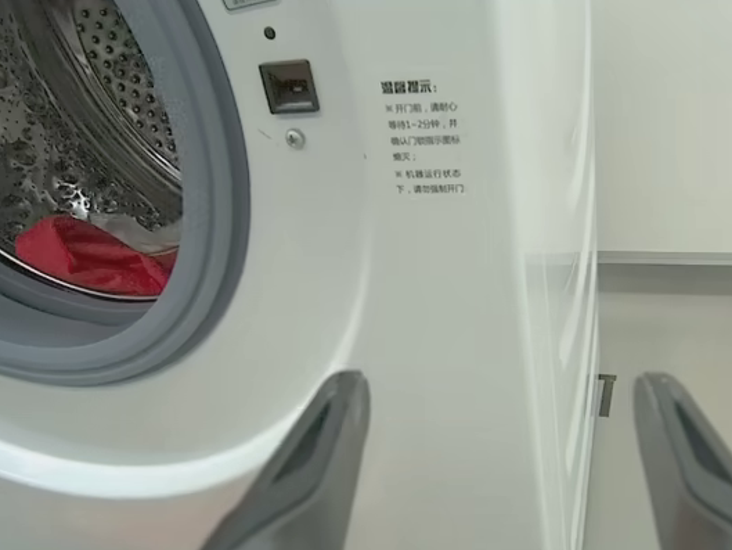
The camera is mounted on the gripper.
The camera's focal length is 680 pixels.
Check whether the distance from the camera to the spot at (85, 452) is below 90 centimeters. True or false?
true
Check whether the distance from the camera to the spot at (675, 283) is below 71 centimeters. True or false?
false
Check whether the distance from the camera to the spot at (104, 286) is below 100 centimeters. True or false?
true
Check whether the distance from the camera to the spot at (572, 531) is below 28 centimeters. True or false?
false
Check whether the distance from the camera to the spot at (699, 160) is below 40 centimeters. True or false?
false
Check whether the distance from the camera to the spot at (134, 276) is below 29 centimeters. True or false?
false
